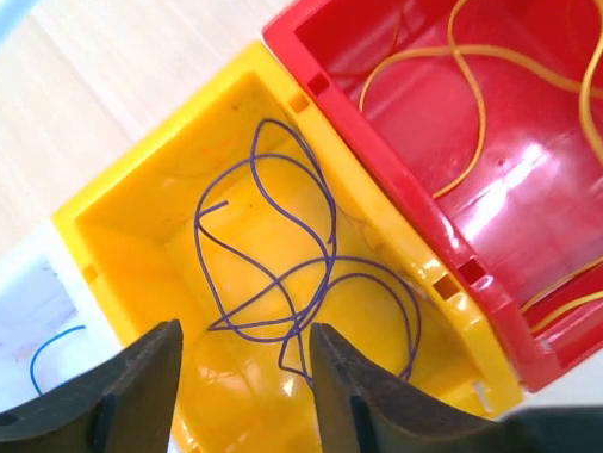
L/R offset to the yellow bin at (244, 430) from the tips (centimetres)?
=> 0.3 cm to the left
